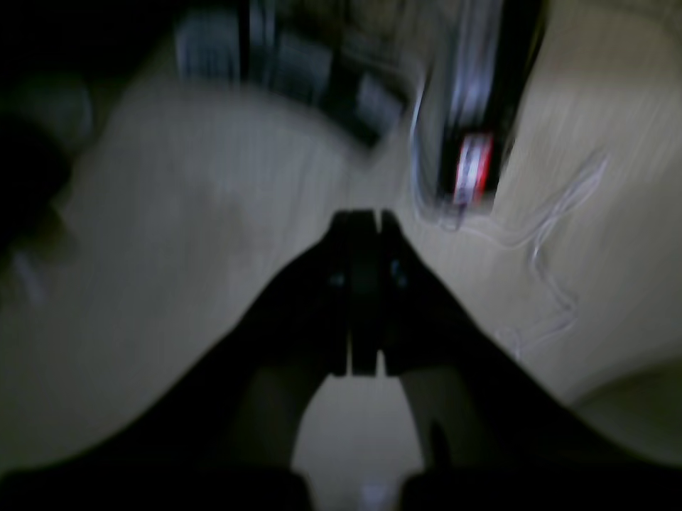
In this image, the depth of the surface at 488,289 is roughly 22 centimeters.
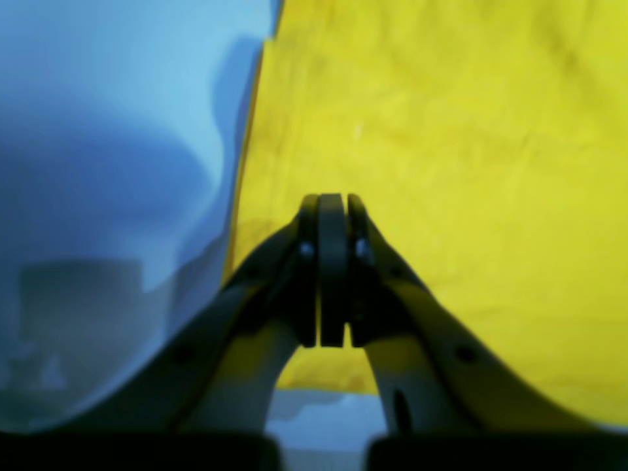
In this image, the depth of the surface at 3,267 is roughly 16 centimeters.
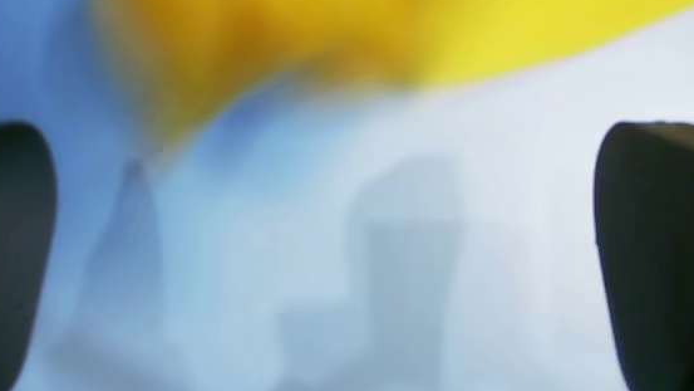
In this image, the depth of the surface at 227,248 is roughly 16 centimeters.
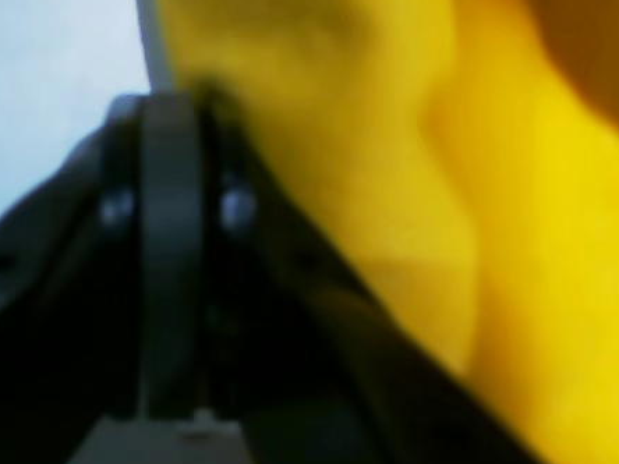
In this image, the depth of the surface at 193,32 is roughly 11 centimeters.
